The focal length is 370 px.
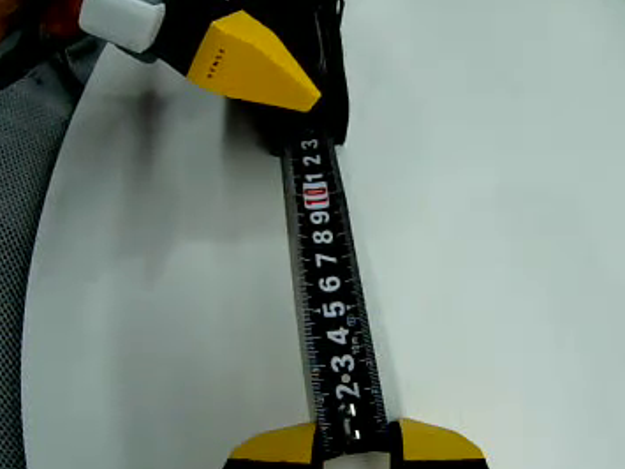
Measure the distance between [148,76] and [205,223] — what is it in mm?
156

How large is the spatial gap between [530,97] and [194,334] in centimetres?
21.1

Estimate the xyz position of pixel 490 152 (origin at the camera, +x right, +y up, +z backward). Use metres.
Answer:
(0.086, 0.040, -0.163)

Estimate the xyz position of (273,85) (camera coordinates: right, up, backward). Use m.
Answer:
(-0.016, 0.056, -0.133)

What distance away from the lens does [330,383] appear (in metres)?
0.111

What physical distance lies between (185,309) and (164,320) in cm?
1.2

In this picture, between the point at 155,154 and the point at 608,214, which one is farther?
the point at 155,154

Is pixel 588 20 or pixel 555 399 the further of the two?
pixel 588 20

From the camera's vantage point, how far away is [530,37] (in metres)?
0.194

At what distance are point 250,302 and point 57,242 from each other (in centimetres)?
14.1

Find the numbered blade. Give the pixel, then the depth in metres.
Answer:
(328, 300), 0.124 metres

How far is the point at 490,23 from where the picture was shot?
206mm

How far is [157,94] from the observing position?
234mm

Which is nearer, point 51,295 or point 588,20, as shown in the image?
point 51,295

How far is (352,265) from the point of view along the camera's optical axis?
0.421 feet

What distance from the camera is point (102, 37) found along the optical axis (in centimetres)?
11.1

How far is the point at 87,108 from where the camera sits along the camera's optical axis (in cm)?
25.1

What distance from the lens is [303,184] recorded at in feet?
0.491
